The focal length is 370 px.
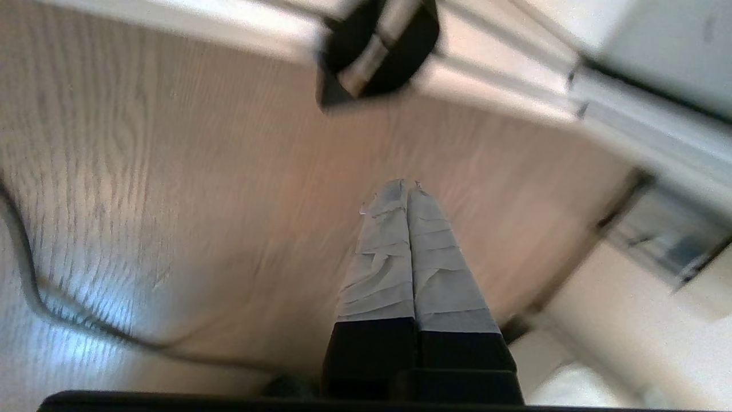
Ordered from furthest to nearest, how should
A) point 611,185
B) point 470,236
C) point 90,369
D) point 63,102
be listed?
point 611,185
point 470,236
point 90,369
point 63,102

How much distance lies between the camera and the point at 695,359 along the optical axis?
1794 millimetres

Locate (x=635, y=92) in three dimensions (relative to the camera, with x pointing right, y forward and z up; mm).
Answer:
(373, 511, 166)

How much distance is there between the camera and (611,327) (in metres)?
2.03

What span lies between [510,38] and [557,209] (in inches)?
40.02

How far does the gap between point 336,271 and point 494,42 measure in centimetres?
39.4

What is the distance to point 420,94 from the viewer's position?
1.607 ft

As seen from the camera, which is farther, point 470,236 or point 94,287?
point 470,236

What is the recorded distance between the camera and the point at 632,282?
1.96 meters

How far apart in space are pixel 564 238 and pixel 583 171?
1.689 ft

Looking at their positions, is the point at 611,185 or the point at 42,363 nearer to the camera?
the point at 42,363

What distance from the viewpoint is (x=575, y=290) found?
212.7 cm

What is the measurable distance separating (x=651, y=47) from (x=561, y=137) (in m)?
0.42

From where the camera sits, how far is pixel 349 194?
51.5cm

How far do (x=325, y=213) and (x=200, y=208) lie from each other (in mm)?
172

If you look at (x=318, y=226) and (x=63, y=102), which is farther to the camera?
(x=318, y=226)

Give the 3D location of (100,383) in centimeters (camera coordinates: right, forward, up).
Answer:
(-30.1, 41.4, -19.4)

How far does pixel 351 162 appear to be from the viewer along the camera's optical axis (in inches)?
19.00

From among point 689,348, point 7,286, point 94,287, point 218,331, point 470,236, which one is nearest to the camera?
point 7,286

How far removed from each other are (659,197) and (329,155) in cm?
209.6

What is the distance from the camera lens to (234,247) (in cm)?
43.3

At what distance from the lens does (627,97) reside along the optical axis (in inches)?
20.05

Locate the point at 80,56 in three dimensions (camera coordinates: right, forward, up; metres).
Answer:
(-0.193, 0.248, 0.104)
